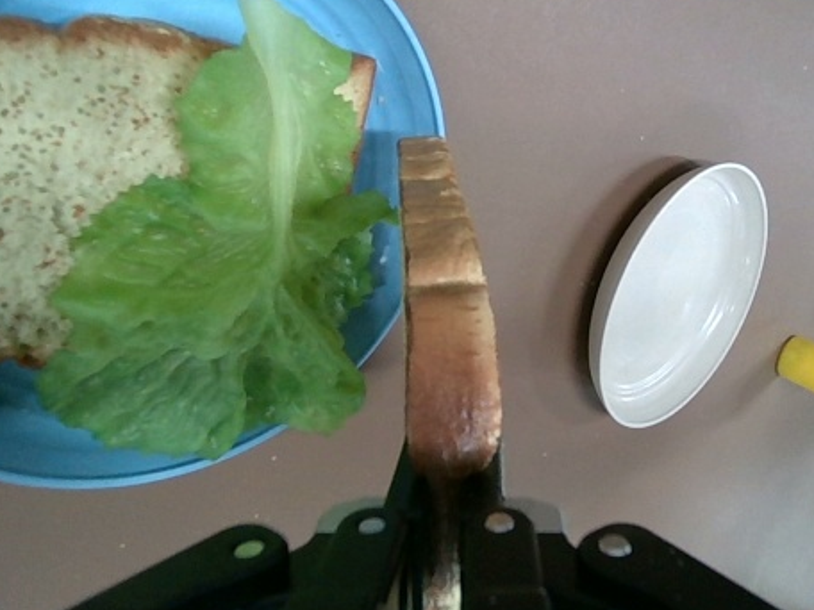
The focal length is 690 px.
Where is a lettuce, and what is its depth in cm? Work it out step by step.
Pixel: (209, 291)
Edges: (108, 206), (370, 249)
Apparent span = sqrt((370 - 108)^2 + (249 - 206)^2) = 266 px
Physical span ≈ 8.9 cm
Distance from the camera = focal length * physical span / apparent span = 690 * 8.9 / 266 = 23.1 cm
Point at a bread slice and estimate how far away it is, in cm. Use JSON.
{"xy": [43, 120], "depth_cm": 19.1}
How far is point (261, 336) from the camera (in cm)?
23.2
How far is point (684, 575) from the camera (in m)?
0.10
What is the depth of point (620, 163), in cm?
42.3
